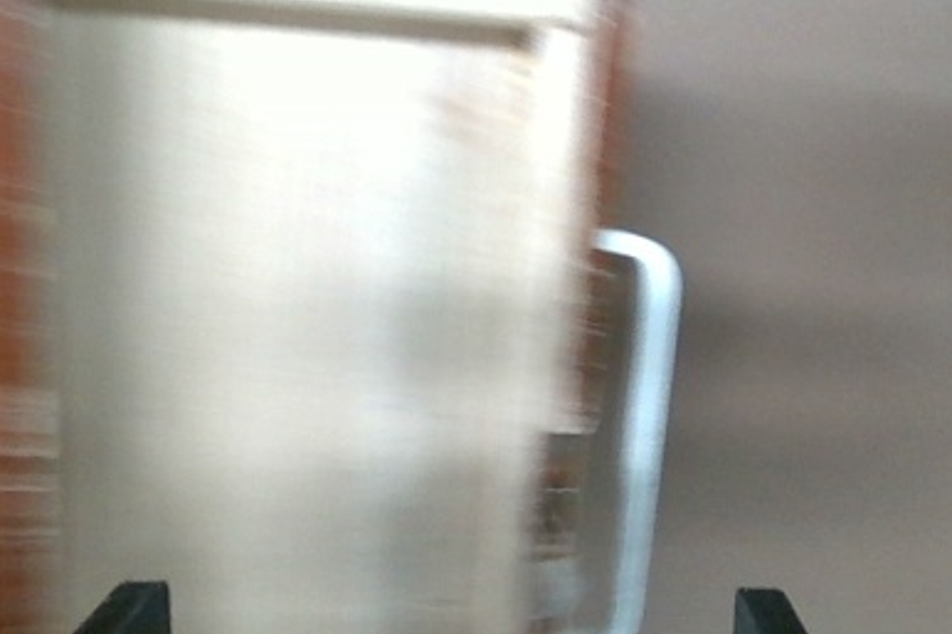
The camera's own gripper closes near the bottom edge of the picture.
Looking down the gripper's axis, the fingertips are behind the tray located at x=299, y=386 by 20 centimetres.
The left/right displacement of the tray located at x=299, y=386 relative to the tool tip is 7 centimetres left.
